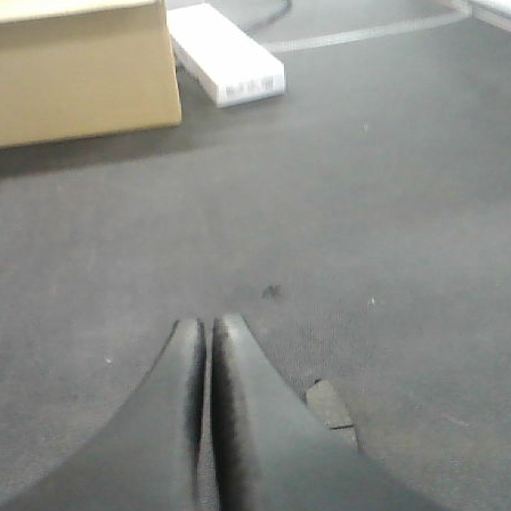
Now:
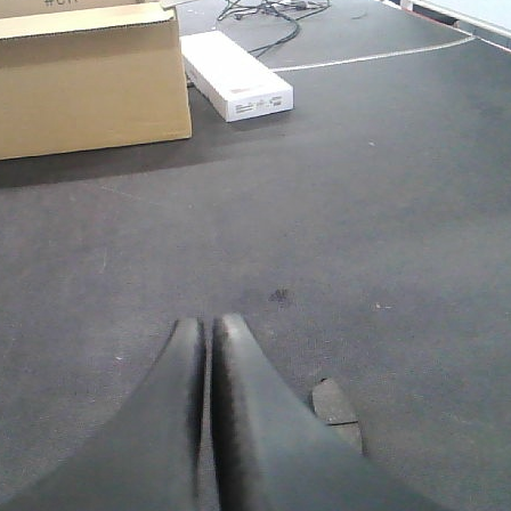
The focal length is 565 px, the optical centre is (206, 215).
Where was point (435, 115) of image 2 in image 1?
[430, 96]
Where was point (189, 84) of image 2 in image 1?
[178, 67]
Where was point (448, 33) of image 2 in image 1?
[443, 11]
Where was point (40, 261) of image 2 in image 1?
[27, 257]
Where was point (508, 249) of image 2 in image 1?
[505, 238]
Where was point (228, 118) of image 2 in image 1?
[219, 102]
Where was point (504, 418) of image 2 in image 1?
[503, 418]
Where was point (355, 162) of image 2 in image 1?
[349, 147]
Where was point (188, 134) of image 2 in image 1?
[178, 119]
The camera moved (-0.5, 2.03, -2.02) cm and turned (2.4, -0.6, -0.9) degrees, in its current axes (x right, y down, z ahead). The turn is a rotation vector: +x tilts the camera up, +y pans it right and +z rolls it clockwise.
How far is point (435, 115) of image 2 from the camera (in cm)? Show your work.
In image 1: (430, 96)
Lens distortion: small
With the camera's turn undone = (430, 96) rotated by (-2.4, 0.6, 0.9) degrees = (437, 124)
Shift in y = 124 - 115 = 9 px, too small to triangulate
Estimated depth ~ 103.2 cm
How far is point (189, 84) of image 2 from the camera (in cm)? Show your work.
In image 1: (178, 67)
Lens distortion: small
With the camera's turn undone = (178, 67) rotated by (-2.4, 0.6, 0.9) degrees = (186, 92)
Shift in y = 92 - 84 = 8 px, too small to triangulate
Estimated depth ~ 132.4 cm
